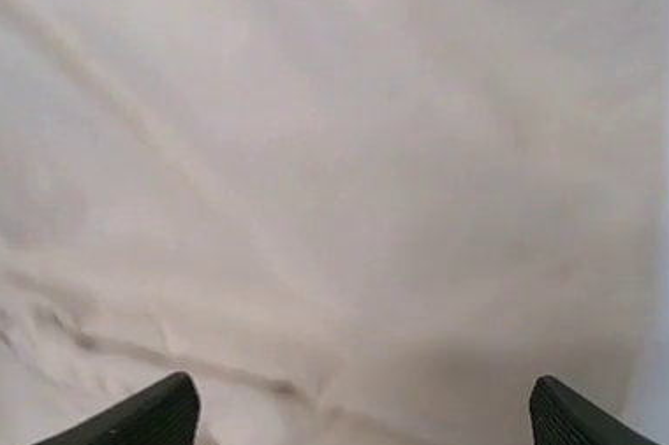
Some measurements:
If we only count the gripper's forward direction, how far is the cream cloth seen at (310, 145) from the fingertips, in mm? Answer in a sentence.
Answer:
Moving straight along its axis, the tool tip reaches the level of the cream cloth seen at (310, 145) after 135 millimetres.
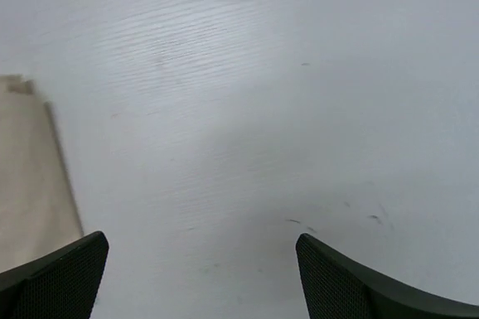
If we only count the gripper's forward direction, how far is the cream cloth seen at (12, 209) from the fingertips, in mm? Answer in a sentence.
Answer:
Moving straight along its axis, the tool tip reaches the level of the cream cloth seen at (12, 209) after 133 millimetres.
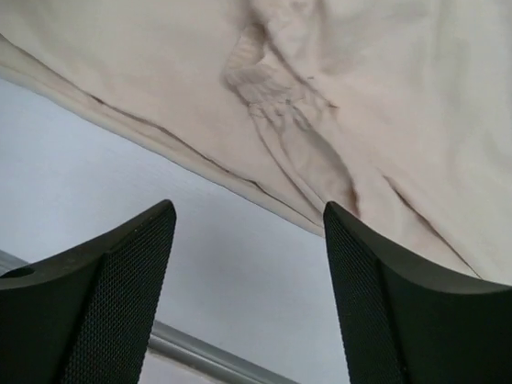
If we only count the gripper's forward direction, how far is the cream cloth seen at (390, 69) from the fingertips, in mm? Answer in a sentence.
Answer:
Moving straight along its axis, the tool tip reaches the level of the cream cloth seen at (390, 69) after 182 millimetres.
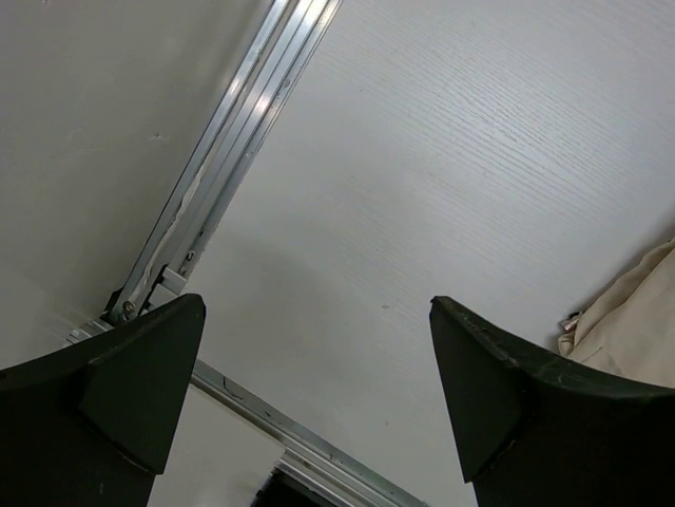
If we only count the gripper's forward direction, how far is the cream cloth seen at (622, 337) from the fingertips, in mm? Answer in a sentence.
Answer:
Moving straight along its axis, the tool tip reaches the level of the cream cloth seen at (622, 337) after 65 millimetres.
